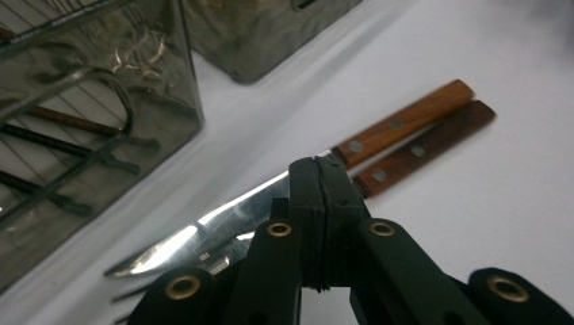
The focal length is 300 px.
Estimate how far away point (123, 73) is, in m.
0.093
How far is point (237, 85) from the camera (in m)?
0.170
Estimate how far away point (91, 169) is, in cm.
10.7
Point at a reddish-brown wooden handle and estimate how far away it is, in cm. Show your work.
Pixel: (417, 117)
Endpoints: (397, 113), (409, 134)
Span in the image = sqrt((409 - 397)^2 + (134 - 113)^2) = 24 px
Actual span: about 1.3 cm
Depth = focal length * actual span / span in the image = 300 * 1.3 / 24 = 16.2 cm
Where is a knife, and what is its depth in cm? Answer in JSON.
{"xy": [233, 220], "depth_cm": 12.9}
